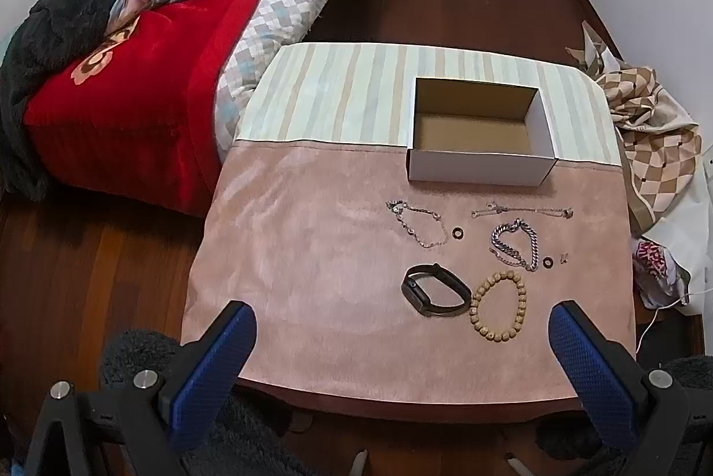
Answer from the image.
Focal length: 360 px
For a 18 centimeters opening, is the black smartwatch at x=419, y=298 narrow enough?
yes
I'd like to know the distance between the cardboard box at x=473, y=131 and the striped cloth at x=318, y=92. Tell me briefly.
It comes to 24.0 centimeters.
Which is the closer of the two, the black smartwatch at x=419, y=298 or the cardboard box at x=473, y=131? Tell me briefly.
Closer: the black smartwatch
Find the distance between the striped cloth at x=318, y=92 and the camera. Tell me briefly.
52.0 centimeters from the camera.
